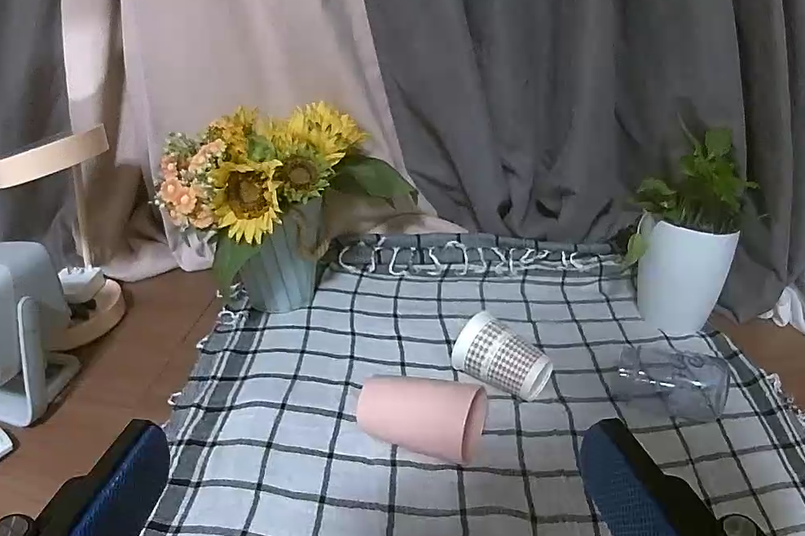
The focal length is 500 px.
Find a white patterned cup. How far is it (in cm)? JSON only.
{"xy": [491, 351], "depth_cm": 50.2}
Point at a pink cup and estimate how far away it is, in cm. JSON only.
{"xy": [432, 417], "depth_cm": 41.2}
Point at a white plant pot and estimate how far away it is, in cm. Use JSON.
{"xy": [686, 266], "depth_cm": 53.3}
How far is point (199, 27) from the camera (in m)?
0.618
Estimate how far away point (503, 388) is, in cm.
50.7
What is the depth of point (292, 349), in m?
0.607
